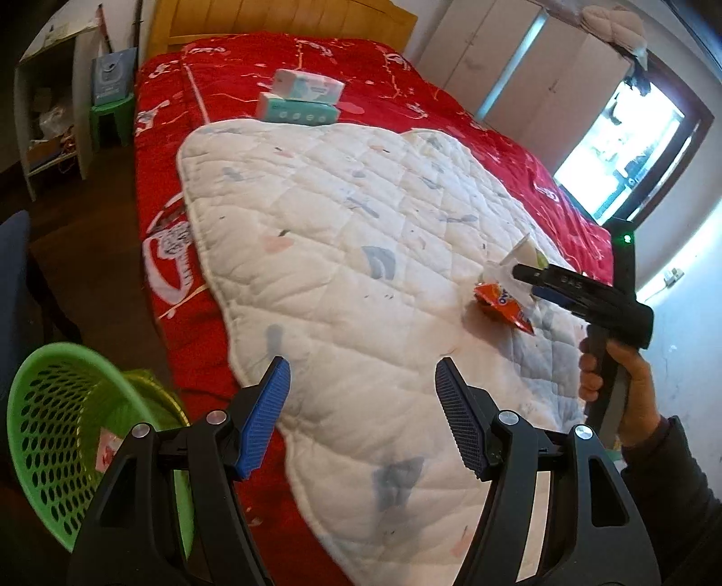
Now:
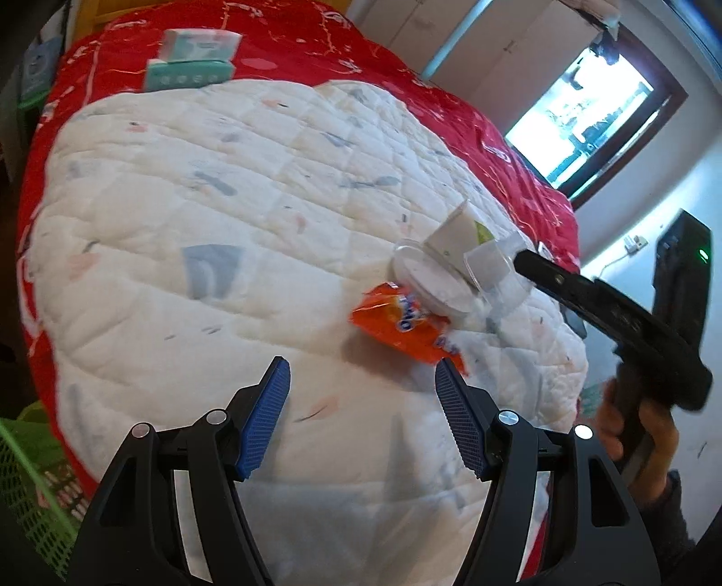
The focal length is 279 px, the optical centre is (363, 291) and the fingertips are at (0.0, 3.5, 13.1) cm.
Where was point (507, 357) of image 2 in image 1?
[557, 348]
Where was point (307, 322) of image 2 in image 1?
[438, 302]
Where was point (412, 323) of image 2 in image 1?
[506, 300]
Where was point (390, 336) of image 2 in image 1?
[495, 305]
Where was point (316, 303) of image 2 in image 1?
[441, 292]
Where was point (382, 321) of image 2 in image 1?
[491, 295]
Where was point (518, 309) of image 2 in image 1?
[564, 316]
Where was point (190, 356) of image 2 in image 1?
[378, 309]
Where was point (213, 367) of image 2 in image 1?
[392, 317]
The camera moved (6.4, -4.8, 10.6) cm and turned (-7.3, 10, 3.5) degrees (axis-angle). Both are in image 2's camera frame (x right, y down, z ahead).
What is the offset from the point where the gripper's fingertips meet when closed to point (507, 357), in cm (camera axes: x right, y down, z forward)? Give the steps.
Same point in image 1: (557, 348)
Lens distortion: noticeable, but triangulation still works here
Corrected for the turn = (557, 348) rotated by (7.3, -10, -3.5) degrees = (492, 299)
Shift in y = 299 - 357 = -58 px
Pixels from centre = 299 - 291 = 8 px
Depth = (focal length · move down - pixels from centre · move ahead) / shift = (279 · (-4.8) - 8 · 10.6) / (-58) = (-1339.2 - 84.8) / (-58) = -1424 / (-58) = 24.6 cm
Right of the camera ≈ 14.5 cm
Down from the camera ≈ 6.6 cm
From the fingertips = (right, down, depth) - fingertips = (14.5, 6.6, 24.6) - (0.0, 3.5, 13.1) = (14.5, 3.1, 11.5) cm
Between the fingers? no
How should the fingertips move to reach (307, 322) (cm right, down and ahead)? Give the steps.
Same point in image 1: (438, 302)
Lens distortion: too large to triangulate
Depth by eye ≈ 17.7 cm
Right of the camera = (x - centre x) · depth / focal length = (307 - 363) · 17.7 / 279 = -3.6 cm
Down from the camera = (y - centre y) · depth / focal length = (322 - 291) · 17.7 / 279 = 2.0 cm
From the fingertips = (right, down, depth) - fingertips = (-3.6, 2.0, 17.7) - (0.0, 3.5, 13.1) = (-3.6, -1.5, 4.6) cm
Between the fingers? no
